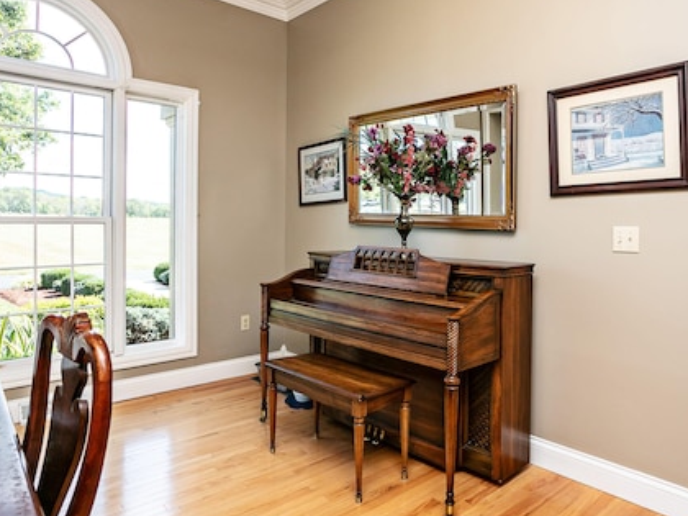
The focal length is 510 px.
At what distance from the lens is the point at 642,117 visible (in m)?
2.01

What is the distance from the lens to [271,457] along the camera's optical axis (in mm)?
2793

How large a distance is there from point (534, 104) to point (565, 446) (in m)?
1.68

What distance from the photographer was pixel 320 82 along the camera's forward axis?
396cm

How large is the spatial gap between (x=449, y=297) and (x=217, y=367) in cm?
235

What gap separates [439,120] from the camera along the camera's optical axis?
2868mm

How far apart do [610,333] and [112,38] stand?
3.55 metres

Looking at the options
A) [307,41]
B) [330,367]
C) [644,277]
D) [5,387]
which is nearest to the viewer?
[644,277]

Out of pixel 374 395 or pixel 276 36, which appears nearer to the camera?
pixel 374 395

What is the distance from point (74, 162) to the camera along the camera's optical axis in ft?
11.9

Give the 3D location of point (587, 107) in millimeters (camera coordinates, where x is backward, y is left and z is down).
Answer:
(-2195, -1126, -697)

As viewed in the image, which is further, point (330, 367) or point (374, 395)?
point (330, 367)

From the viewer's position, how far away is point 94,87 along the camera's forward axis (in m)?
3.59

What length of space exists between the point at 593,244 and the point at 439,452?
4.12ft

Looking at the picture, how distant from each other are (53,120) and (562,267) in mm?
3268

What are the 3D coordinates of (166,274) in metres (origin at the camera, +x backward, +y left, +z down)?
(-4.03, 1.29, 0.11)

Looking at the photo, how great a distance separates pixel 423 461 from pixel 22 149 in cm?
305

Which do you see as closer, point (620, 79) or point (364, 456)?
point (620, 79)

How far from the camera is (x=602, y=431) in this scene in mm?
2237

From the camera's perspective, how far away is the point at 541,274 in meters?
2.44

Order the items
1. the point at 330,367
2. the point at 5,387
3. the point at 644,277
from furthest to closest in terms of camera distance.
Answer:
the point at 5,387 > the point at 330,367 > the point at 644,277

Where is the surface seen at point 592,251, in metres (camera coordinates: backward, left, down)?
(-2.23, -1.15, -0.03)

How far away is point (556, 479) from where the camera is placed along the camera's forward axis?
237cm
